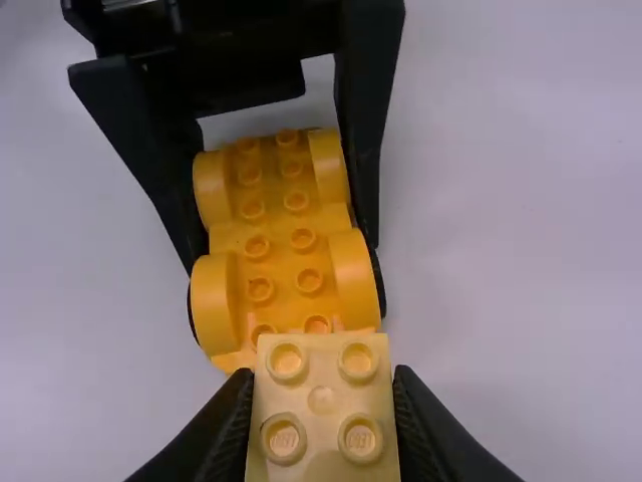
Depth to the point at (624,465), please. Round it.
11 centimeters
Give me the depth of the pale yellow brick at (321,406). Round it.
9 centimeters
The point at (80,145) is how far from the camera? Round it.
21 centimeters
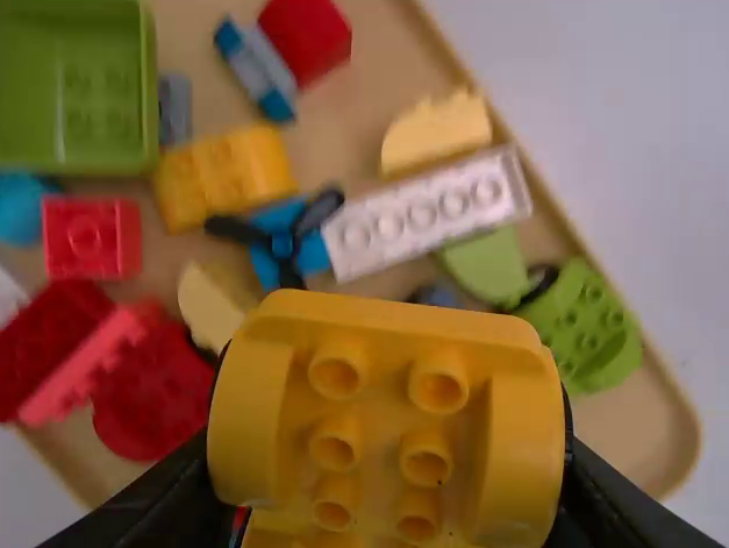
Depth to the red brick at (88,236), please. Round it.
19 centimeters
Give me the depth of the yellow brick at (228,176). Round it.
20 centimeters
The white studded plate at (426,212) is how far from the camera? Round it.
21 centimeters
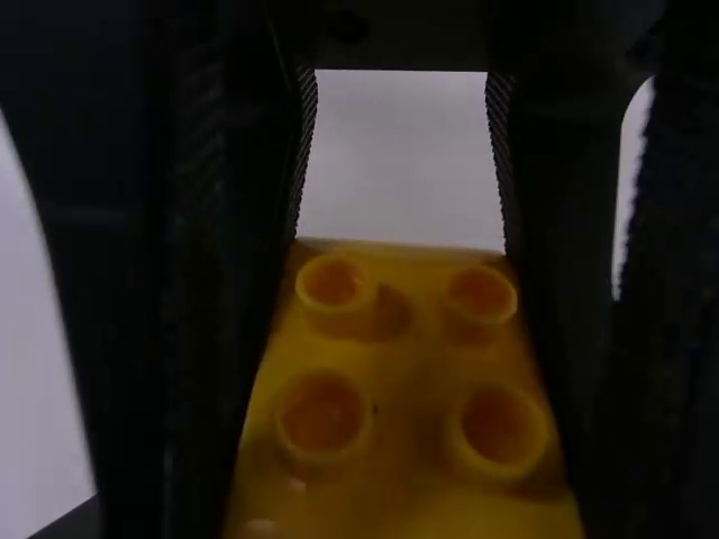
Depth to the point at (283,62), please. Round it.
7 centimeters
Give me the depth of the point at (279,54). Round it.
6 centimeters
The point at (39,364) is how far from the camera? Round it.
12 centimeters
